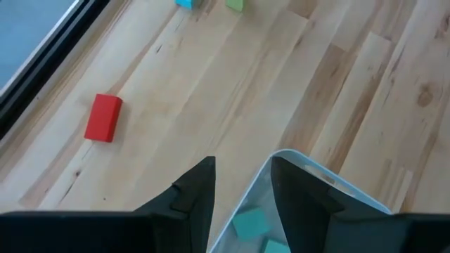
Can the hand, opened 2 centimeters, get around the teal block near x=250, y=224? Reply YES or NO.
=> NO.
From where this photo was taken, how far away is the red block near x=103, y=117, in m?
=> 0.283 meters.
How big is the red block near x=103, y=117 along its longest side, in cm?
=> 5.8 centimeters.
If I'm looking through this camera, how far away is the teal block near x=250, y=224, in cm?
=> 26.3 centimeters.
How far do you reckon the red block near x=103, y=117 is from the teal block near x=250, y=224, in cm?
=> 22.2 centimeters.
